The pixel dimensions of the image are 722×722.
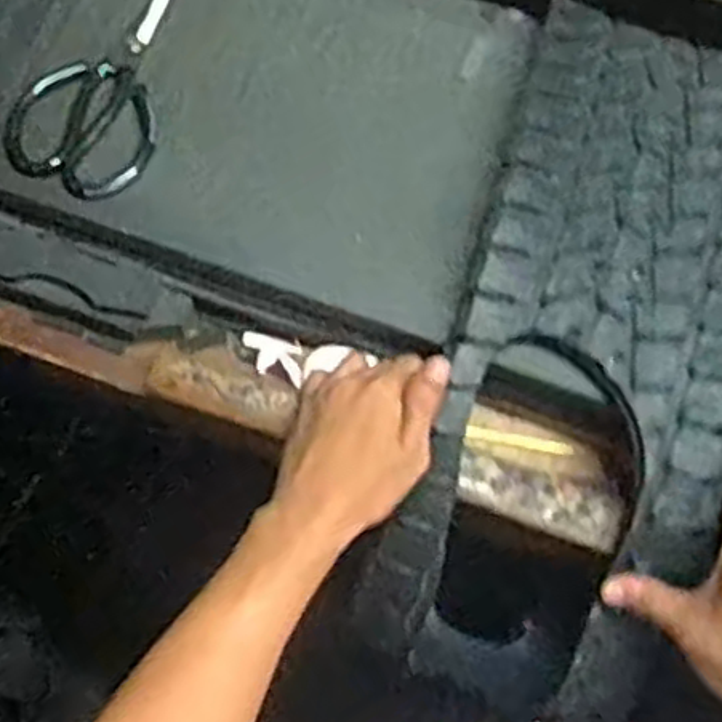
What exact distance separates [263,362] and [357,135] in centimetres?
17.8

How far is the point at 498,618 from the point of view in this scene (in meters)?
0.83

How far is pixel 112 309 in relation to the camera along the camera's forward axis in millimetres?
683

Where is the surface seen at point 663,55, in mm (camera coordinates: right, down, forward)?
(208, -213, 704)

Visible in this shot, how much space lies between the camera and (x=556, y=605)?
0.81 meters

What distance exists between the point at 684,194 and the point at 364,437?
0.904ft

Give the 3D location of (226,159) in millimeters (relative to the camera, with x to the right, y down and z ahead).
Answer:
(-96, -143, 689)

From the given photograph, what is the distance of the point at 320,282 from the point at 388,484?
0.15 m

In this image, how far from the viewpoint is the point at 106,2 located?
71.7 cm

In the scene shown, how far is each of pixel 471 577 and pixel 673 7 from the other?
1.509 feet

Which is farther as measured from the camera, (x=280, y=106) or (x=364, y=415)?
(x=280, y=106)

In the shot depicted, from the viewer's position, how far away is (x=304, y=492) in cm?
59.0

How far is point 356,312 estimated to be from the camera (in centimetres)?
65.5

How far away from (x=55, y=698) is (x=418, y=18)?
1150 millimetres

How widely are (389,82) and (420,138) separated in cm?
5.3

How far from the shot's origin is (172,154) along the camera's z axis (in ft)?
2.23

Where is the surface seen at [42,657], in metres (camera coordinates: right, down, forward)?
(-0.483, 0.448, 1.446)

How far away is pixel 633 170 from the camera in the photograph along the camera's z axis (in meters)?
0.67

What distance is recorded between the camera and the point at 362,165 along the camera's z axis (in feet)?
2.30

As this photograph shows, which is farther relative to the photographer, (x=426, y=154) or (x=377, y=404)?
(x=426, y=154)

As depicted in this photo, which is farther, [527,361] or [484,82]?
[484,82]
